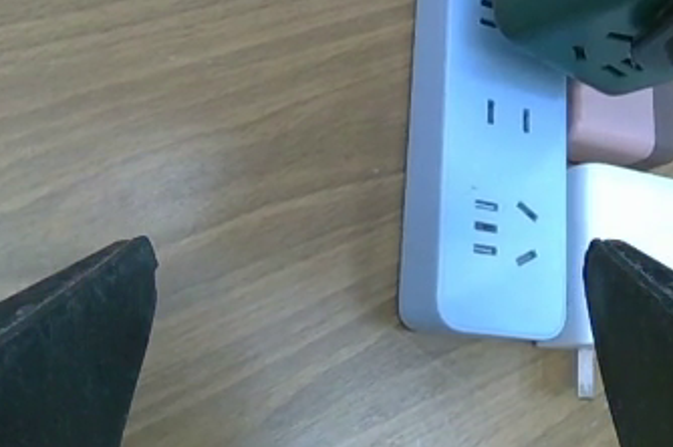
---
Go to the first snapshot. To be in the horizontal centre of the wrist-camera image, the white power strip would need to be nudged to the left.
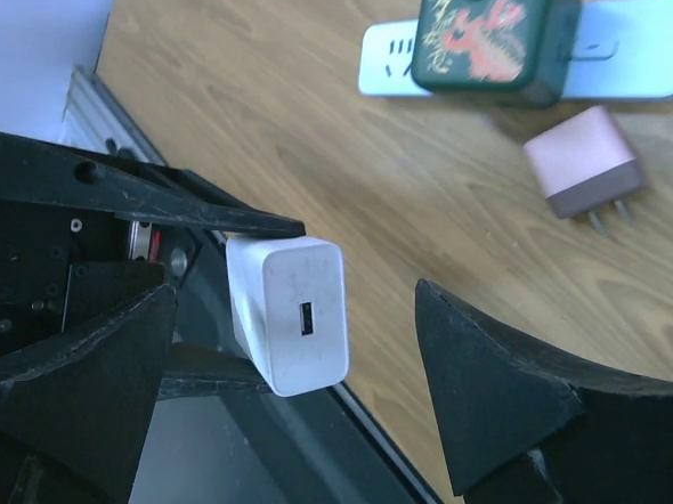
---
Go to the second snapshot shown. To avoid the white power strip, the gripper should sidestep left.
